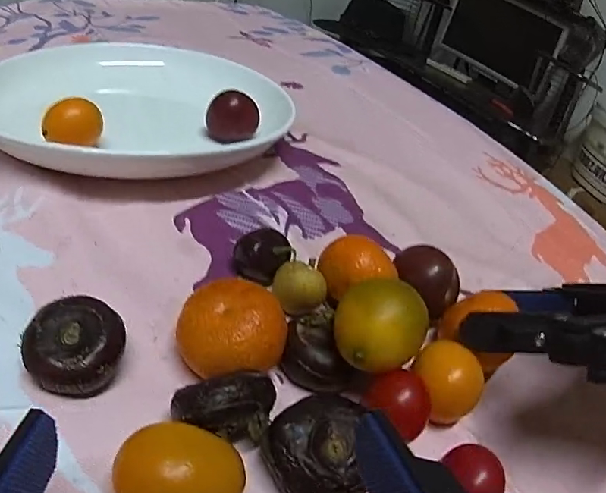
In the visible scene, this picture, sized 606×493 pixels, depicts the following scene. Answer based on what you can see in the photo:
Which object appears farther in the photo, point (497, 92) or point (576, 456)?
point (497, 92)

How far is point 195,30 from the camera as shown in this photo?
614 mm

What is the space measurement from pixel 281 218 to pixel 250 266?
0.215 ft

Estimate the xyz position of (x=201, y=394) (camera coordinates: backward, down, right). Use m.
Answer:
(-0.144, 0.048, -0.032)

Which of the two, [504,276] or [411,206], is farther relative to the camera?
[411,206]

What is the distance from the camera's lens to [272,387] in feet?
0.52

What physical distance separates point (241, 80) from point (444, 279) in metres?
0.27

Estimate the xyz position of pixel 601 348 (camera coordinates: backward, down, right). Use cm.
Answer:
(-14.9, 3.4, 11.7)

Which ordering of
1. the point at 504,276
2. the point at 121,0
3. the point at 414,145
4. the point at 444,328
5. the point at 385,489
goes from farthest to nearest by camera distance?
1. the point at 121,0
2. the point at 414,145
3. the point at 504,276
4. the point at 444,328
5. the point at 385,489

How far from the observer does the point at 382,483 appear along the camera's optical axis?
0.09 m

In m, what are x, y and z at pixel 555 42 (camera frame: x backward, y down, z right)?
(-1.233, -0.655, 0.834)

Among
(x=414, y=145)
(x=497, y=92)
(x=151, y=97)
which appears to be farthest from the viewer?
(x=497, y=92)

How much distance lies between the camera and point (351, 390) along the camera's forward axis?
0.635 ft

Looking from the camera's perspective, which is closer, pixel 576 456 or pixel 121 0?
pixel 576 456

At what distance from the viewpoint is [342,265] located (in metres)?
0.22

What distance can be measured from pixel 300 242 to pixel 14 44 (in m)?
0.42

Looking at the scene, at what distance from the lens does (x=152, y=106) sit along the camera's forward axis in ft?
1.21

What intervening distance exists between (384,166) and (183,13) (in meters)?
0.49

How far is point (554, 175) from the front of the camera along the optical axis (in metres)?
1.28

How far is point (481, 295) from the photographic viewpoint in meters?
0.22

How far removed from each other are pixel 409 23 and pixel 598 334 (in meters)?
1.50

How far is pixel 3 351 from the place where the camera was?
0.16 metres

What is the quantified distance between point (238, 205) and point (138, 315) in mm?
110
